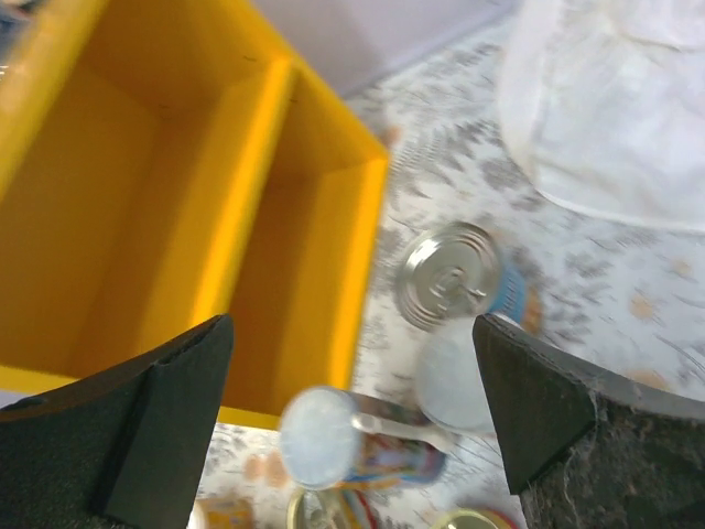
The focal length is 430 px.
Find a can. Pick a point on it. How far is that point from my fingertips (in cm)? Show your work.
Where the fingertips would meet: pixel (354, 323), depth ~ 14.9 cm
Can: pixel (454, 272), depth ~ 31.1 cm
Forward = object depth - fingertip depth = 31.1 - 14.9 = 16.2 cm
Right of the fingertips ~ 7.1 cm
Down from the fingertips ~ -1.6 cm
Straight-line distance = sqrt(forward**2 + right**2 + down**2) = sqrt(16.2**2 + 7.1**2 + (-1.6)**2) = 17.8 cm
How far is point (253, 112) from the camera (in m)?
0.403
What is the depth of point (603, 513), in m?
0.074
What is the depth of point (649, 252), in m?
0.336
